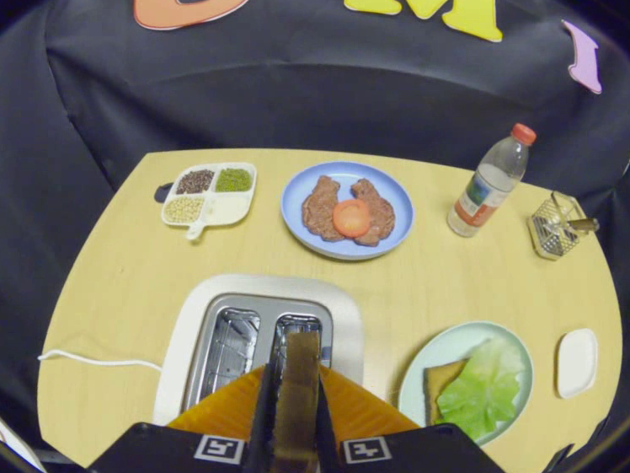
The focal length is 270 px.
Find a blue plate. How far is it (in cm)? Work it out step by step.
Location: (344, 172)
Endpoints: (282, 194), (411, 226)
Span in the image = √((411 − 282)² + (226 − 194)²) = 133 px
Physical span ≈ 20.9 cm
Distance = focal length × physical span ÷ span in the image = 270 × 20.9 ÷ 133 = 42.4 cm
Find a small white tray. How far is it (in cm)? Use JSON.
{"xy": [225, 206], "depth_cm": 42.0}
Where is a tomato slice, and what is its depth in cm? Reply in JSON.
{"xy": [352, 210], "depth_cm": 39.5}
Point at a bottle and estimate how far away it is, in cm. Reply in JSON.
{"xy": [502, 168], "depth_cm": 26.7}
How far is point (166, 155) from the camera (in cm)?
55.6
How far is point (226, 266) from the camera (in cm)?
37.0
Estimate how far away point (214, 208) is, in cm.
41.7
